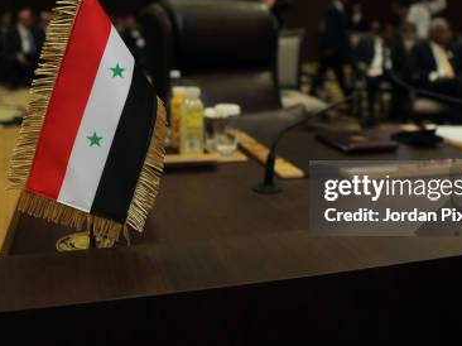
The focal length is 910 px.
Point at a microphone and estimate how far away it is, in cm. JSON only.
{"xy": [274, 145], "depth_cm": 204.9}
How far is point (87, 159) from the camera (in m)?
1.641
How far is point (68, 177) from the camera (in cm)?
162.5
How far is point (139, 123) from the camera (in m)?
1.690
